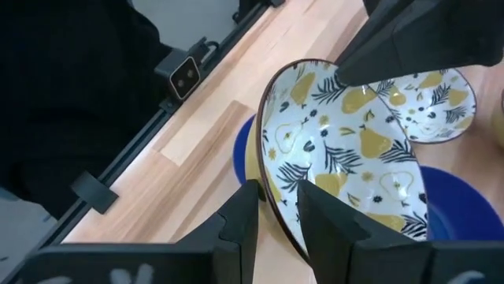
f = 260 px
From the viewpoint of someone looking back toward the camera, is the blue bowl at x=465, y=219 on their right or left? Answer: left
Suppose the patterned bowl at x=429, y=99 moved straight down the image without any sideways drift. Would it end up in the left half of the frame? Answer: no
